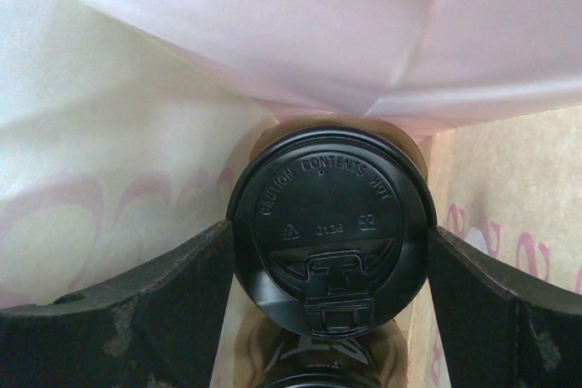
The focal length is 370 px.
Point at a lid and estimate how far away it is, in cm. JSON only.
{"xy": [330, 213], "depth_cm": 13.9}
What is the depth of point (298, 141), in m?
0.14
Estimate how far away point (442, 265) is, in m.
0.12
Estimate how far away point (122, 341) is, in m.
0.07
